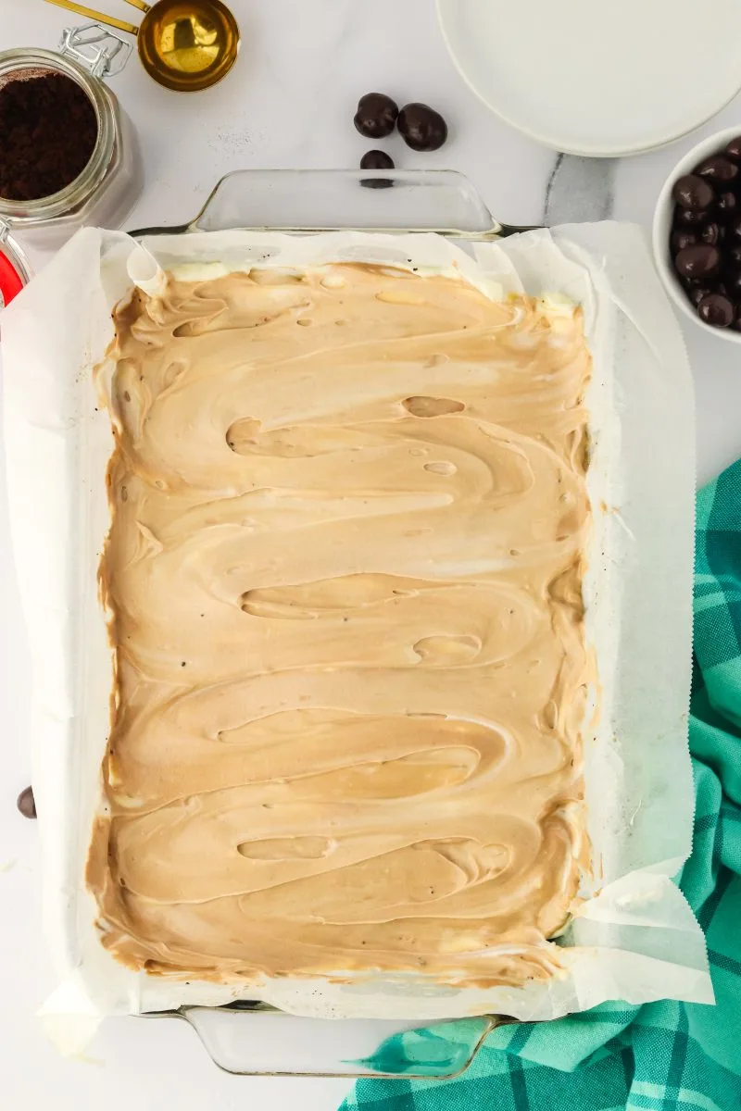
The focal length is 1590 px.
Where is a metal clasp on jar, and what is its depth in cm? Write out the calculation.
Pixel: (95, 49)
Edges: (62, 35), (127, 61)
Size in the image = sqrt((127 - 62)^2 + (61 - 35)^2) = 70 px
Real size ≈ 3.0 cm
Depth = focal length * real size / size in the image = 1590 * 3.0 / 70 = 68.1 cm
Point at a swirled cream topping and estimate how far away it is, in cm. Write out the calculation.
Pixel: (344, 631)
Edges: (338, 976), (355, 270)
Size in the image = sqrt((355 - 338)^2 + (976 - 270)^2) = 706 px
Real size ≈ 28.9 cm
Depth = focal length * real size / size in the image = 1590 * 28.9 / 706 = 65.1 cm
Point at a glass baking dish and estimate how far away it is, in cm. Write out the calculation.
Pixel: (338, 210)
Edges: (332, 1070), (345, 170)
Size in the image = sqrt((345 - 332)^2 + (1070 - 170)^2) = 900 px
Real size ≈ 38.1 cm
Depth = focal length * real size / size in the image = 1590 * 38.1 / 900 = 67.3 cm
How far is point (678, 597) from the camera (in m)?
0.63
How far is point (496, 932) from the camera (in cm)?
65.4
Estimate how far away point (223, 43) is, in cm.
69.2
